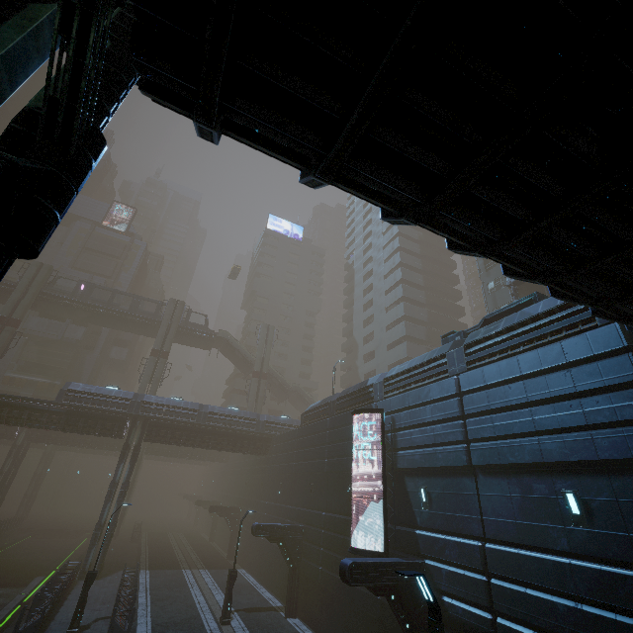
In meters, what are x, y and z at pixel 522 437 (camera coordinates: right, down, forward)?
(7.02, 4.13, 10.78)

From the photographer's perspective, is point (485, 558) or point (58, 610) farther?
point (58, 610)

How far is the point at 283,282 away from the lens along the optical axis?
244 ft

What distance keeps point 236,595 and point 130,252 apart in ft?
192

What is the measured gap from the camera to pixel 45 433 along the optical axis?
136ft

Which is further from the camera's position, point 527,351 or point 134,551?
point 134,551

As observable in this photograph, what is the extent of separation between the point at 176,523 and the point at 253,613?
1995 inches

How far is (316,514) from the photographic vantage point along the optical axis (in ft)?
69.4

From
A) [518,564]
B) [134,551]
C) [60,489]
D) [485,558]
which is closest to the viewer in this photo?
[518,564]

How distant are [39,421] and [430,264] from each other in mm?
50161

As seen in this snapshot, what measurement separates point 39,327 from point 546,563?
6076cm

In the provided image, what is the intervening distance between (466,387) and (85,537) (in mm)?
54049

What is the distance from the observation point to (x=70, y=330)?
158 ft

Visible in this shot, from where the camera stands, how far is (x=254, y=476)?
1426 inches

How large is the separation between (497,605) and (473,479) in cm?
358

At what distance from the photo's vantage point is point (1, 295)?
40531mm

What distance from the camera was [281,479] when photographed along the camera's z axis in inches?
1138

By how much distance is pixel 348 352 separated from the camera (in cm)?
5456

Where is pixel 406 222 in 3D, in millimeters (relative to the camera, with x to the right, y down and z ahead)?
(1206, -1273, 4266)

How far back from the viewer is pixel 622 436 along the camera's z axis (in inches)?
327

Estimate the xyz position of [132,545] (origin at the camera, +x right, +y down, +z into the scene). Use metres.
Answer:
(-21.98, 27.29, 37.72)

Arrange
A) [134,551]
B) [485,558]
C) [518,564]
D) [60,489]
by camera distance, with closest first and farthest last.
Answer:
1. [518,564]
2. [485,558]
3. [134,551]
4. [60,489]
